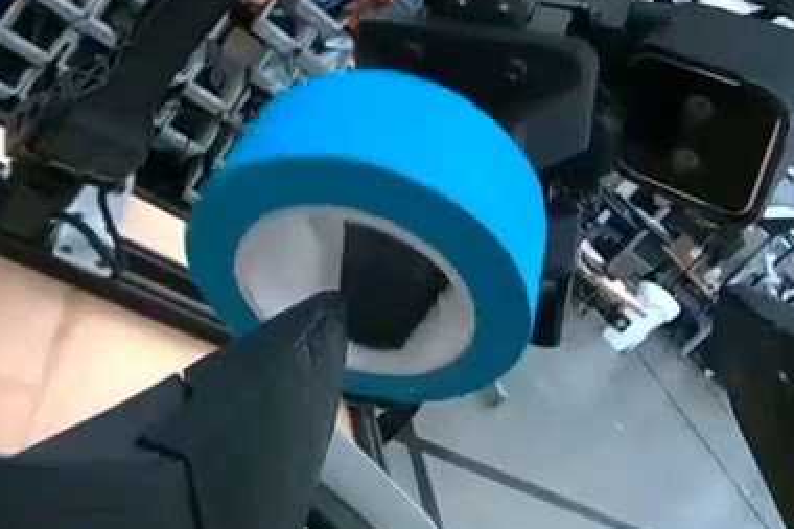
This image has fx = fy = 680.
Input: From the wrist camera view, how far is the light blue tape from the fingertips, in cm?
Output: 3.4 centimetres in a straight line.
